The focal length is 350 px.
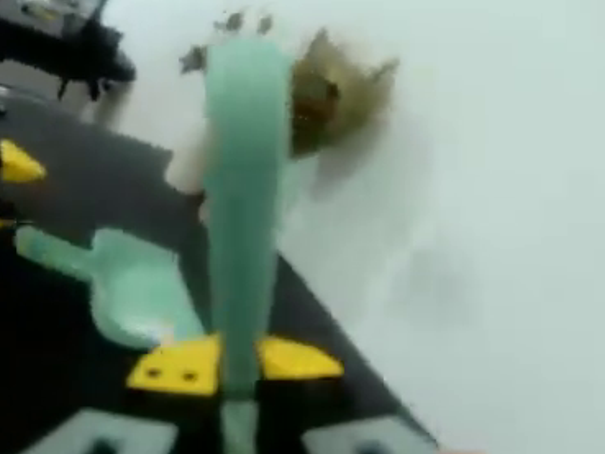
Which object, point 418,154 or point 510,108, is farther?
point 418,154

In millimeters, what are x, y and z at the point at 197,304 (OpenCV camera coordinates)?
(-113, 88, 366)

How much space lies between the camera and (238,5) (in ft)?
2.555

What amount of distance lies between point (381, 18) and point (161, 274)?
55.6cm

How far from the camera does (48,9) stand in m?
0.896

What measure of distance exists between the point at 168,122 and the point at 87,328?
2.616ft

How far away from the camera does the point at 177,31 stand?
0.950 meters

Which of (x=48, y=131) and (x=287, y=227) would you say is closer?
(x=48, y=131)

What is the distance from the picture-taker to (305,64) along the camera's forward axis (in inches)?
20.18

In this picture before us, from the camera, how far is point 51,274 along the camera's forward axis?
0.251 m

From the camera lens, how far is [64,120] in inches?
18.63

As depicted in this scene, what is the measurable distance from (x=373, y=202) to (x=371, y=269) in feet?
0.339

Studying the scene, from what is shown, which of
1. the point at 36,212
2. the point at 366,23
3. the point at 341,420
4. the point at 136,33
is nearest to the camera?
the point at 341,420

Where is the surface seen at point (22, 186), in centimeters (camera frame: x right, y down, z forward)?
(-31.4, -3.5, 29.4)

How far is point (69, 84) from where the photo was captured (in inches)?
66.62

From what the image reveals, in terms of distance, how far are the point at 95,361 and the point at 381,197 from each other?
0.440 m

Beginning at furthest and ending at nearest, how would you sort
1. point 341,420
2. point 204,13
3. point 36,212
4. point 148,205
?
point 204,13 > point 148,205 > point 36,212 > point 341,420

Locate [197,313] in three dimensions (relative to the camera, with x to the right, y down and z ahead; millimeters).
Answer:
(-109, 97, 353)

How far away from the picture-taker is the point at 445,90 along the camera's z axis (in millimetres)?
470

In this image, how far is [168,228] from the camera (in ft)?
1.467

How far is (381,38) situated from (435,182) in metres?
0.277

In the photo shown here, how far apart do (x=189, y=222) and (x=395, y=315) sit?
0.339 meters

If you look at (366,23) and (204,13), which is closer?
(366,23)
